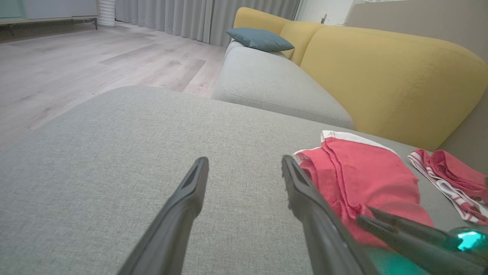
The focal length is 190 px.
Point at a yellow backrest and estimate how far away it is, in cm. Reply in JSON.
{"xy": [405, 80], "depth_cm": 59.9}
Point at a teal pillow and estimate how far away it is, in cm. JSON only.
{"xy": [260, 39], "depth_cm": 158.5}
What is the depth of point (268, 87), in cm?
70.8
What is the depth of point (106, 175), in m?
0.213
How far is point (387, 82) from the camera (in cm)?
66.3
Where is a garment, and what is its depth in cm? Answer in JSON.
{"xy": [361, 176], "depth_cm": 22.5}
